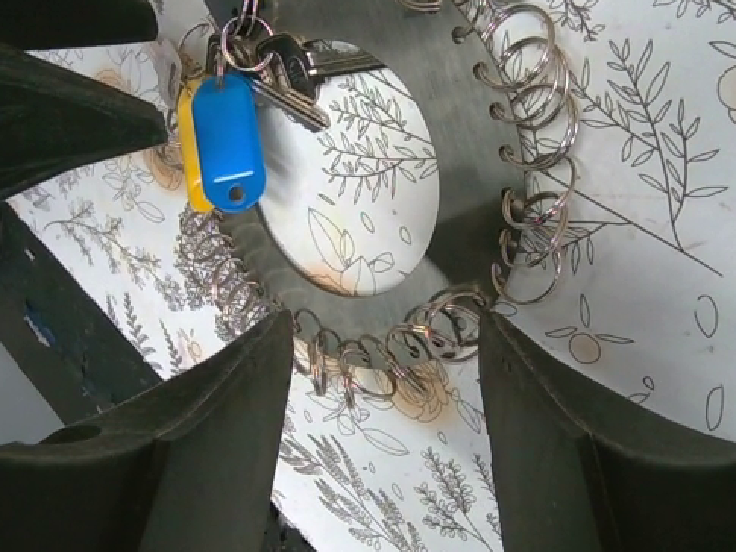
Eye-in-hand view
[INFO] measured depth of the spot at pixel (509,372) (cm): 10.8
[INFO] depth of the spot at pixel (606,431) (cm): 7.6
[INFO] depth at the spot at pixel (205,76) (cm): 21.0
